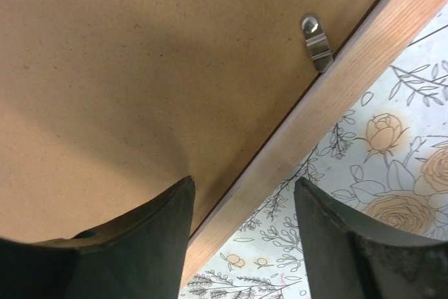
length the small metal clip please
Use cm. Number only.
2.3
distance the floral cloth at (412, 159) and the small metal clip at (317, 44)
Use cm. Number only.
7.6
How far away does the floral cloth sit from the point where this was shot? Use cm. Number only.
13.7
